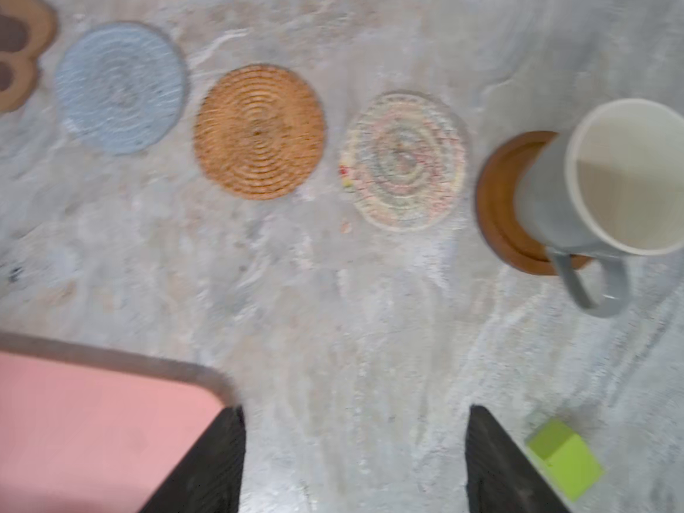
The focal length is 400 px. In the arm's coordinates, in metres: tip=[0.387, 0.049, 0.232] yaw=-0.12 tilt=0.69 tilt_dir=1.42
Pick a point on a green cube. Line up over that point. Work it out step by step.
Green cube: at (571, 467)
Spot straight below the gripper: (343, 336)
Offset right in the picture ≈ 0.155 m
Offset up in the picture ≈ -0.077 m
Picture right, in the arm's axes = (cos(yaw), sin(yaw)) = (cos(-0.12), sin(-0.12)) = (0.993, -0.120)
Picture up, in the arm's axes = (-sin(yaw), cos(yaw)) = (0.120, 0.993)
Move = offset right × picture right + offset up × picture up = 0.155 × (0.993, -0.120) + (-0.077) × (0.120, 0.993) = (0.145, -0.095) m
Target = tip + move = (0.387, 0.049) + (0.145, -0.095) = (0.532, -0.046) m
Length of the move = √(0.145² + (-0.095)²) = 0.173 m
Lined up before the move (within 0.02 m)? 0.173 ≥ 0.02, so no
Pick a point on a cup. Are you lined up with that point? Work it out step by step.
Cup: at (637, 184)
Spot straight below the gripper: (343, 336)
Offset right in the picture ≈ 0.187 m
Offset up in the picture ≈ 0.094 m
Picture right, in the arm's axes = (cos(yaw), sin(yaw)) = (cos(-0.12), sin(-0.12)) = (0.993, -0.120)
Picture up, in the arm's axes = (-sin(yaw), cos(yaw)) = (0.120, 0.993)
Move = offset right × picture right + offset up × picture up = 0.187 × (0.993, -0.120) + 0.094 × (0.120, 0.993) = (0.197, 0.071) m
Target = tip + move = (0.387, 0.049) + (0.197, 0.071) = (0.584, 0.120) m
Length of the move = √(0.197² + 0.071²) = 0.209 m
Lined up (within 0.02 m)? 0.209 ≥ 0.02, so no
